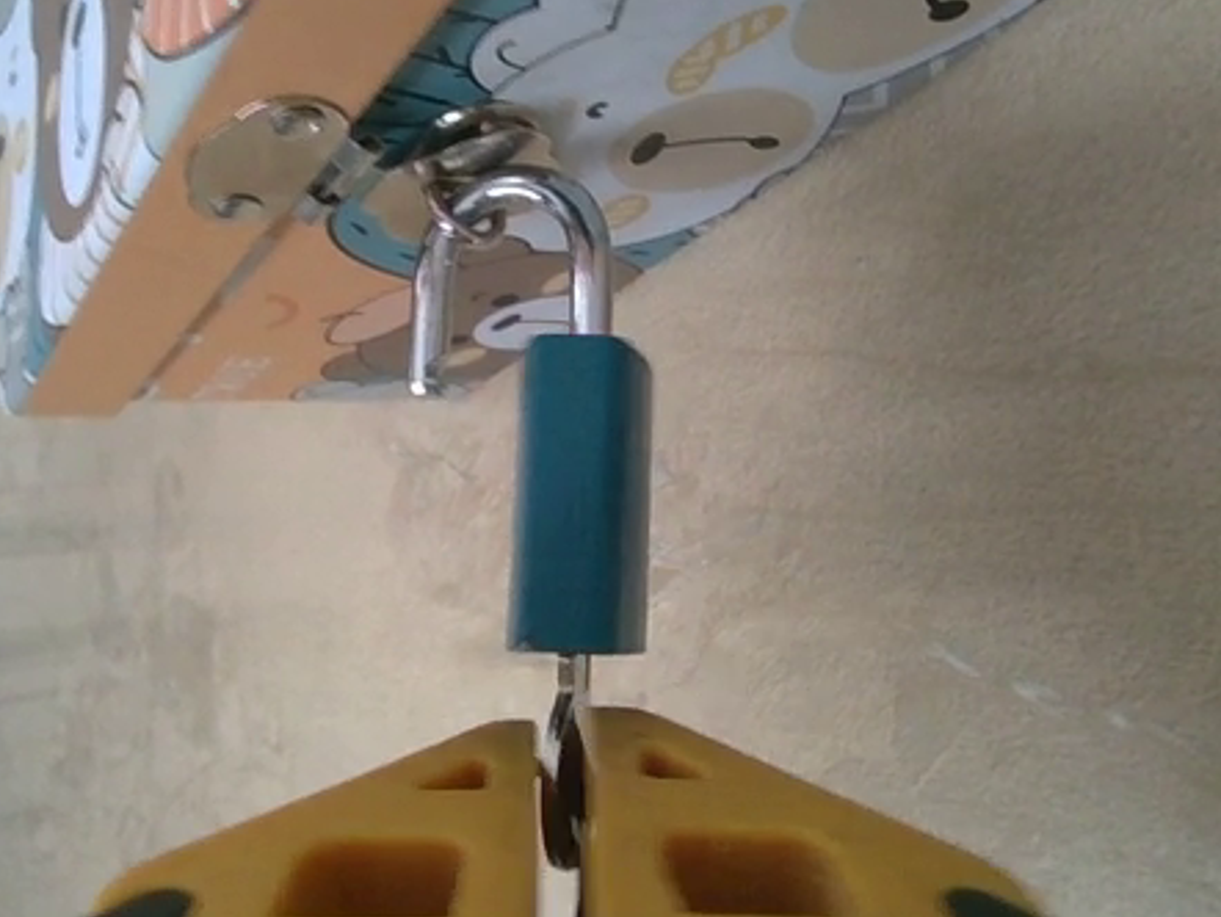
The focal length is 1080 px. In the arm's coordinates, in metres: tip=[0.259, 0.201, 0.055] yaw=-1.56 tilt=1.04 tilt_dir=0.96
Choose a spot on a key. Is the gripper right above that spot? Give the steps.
Key: pixel (564, 827)
Going straight down, the gripper lands at: (898, 716)
Offset right in the picture ≈ 0.000 m
Offset up in the picture ≈ -0.002 m
Picture right, in the arm's axes = (cos(yaw), sin(yaw)) = (cos(-1.56), sin(-1.56)) = (0.011, -1.000)
Picture up, in the arm's axes = (-sin(yaw), cos(yaw)) = (1.000, 0.011)
Move = offset right × picture right + offset up × picture up = 0.000 × (0.011, -1.000) + (-0.002) × (1.000, 0.011) = (-0.002, 0.000) m
New position = tip + move = (0.259, 0.201) + (-0.002, 0.000) = (0.257, 0.201) m
Length of the move = √((-0.002)² + 0.000²) = 0.002 m
Lined up (within 0.02 m)? 0.002 < 0.02, so yes
